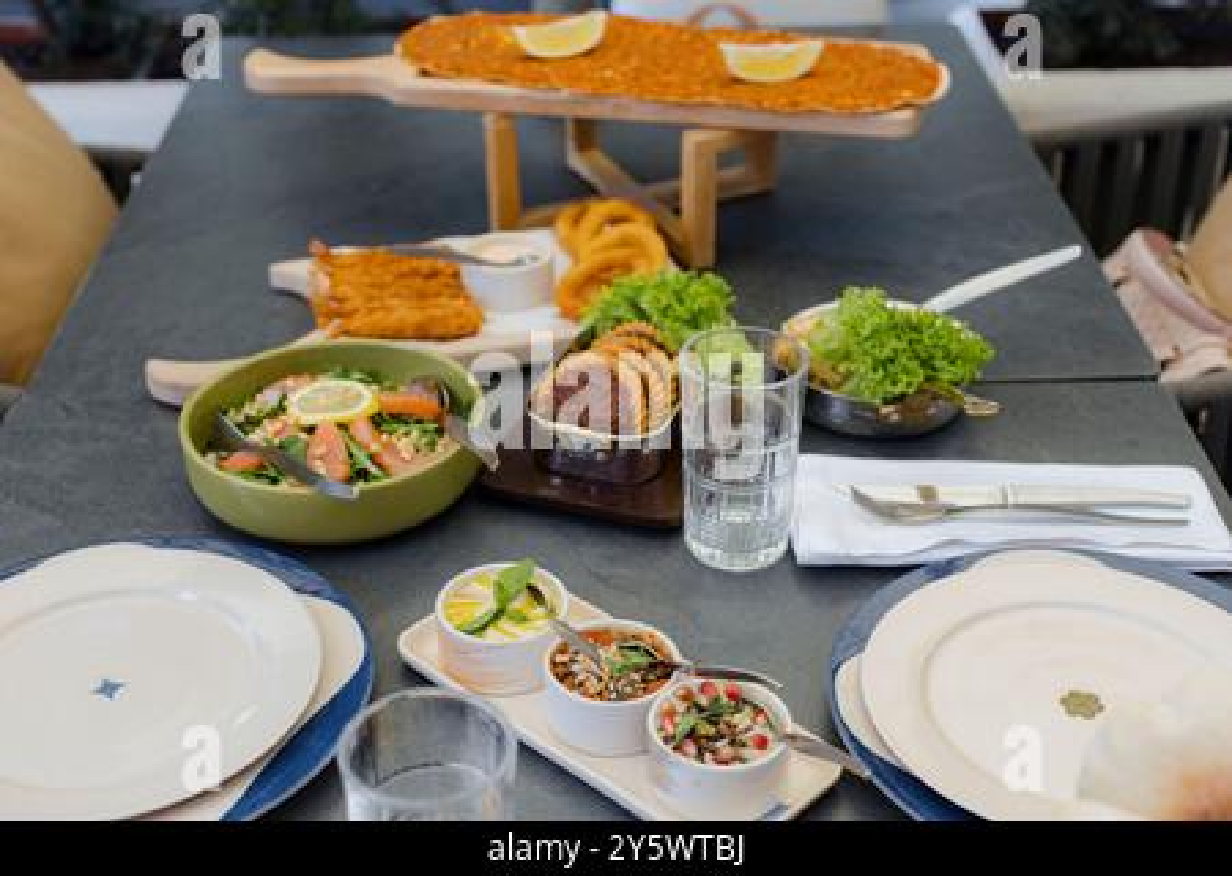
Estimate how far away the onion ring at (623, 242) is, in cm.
188.7
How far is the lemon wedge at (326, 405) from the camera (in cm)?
146.9
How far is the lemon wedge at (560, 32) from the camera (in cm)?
213.7
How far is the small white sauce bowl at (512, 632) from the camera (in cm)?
115.9
